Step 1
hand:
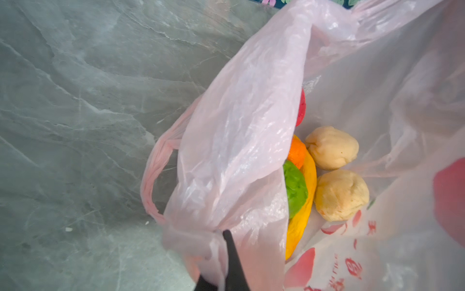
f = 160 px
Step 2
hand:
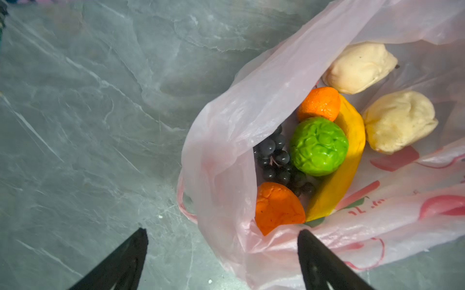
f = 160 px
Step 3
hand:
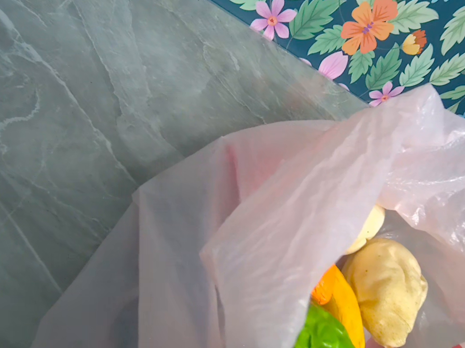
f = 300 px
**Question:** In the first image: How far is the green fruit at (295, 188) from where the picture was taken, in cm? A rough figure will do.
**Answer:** 18

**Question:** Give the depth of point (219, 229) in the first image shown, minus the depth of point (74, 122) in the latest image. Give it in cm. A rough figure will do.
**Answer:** -12

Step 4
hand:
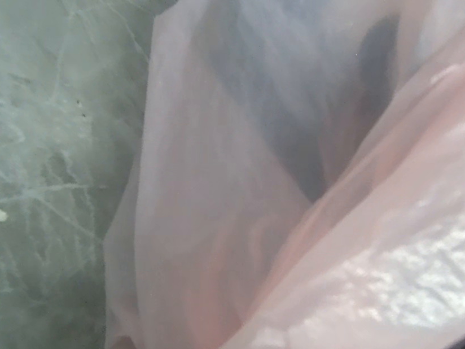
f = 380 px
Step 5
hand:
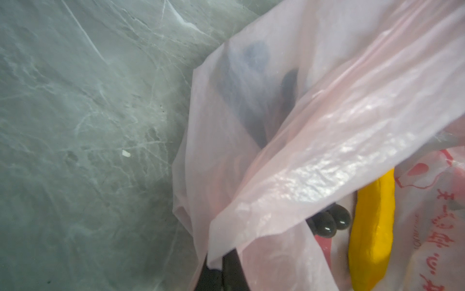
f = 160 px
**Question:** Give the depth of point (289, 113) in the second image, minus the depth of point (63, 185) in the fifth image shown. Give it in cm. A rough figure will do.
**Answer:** 5

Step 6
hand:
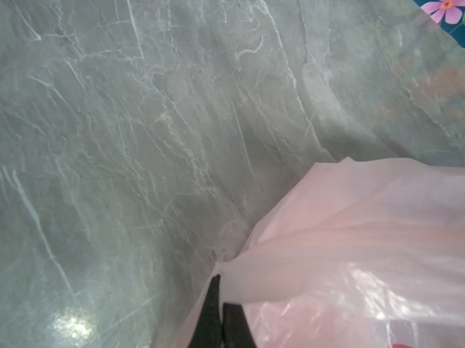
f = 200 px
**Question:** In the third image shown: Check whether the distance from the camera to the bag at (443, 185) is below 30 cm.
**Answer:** Yes.

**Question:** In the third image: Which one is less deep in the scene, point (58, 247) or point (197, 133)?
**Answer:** point (58, 247)

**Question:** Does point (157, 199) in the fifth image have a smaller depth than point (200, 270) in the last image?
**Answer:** Yes.

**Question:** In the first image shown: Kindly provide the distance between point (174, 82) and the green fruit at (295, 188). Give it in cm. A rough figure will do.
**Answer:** 21

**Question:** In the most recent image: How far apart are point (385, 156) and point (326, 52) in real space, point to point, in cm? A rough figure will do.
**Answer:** 12

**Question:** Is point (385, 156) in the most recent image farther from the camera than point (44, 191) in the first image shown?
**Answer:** Yes.

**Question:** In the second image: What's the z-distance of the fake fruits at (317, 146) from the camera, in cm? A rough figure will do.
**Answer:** 19

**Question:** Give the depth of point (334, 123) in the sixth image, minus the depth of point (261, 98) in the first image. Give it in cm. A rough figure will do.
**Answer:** 11

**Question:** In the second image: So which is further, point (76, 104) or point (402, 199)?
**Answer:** point (76, 104)

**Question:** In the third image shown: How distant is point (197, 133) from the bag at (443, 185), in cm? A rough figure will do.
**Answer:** 19

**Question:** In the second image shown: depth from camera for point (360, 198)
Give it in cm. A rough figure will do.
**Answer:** 17

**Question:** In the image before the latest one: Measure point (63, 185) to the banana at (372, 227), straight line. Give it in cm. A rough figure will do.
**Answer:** 25

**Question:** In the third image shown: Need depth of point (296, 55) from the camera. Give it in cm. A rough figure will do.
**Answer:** 47

